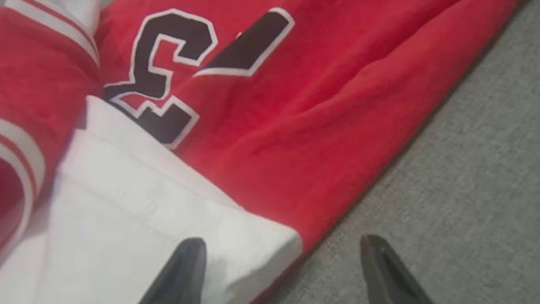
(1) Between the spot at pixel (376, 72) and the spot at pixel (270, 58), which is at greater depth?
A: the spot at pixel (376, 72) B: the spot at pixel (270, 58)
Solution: B
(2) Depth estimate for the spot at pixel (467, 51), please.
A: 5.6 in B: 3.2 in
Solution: A
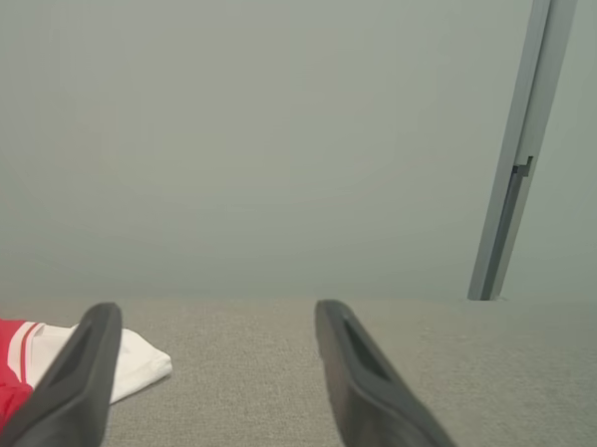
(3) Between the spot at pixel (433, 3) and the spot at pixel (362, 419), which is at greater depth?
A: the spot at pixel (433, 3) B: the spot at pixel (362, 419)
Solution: A
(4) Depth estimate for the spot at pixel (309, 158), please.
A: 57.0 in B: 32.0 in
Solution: B
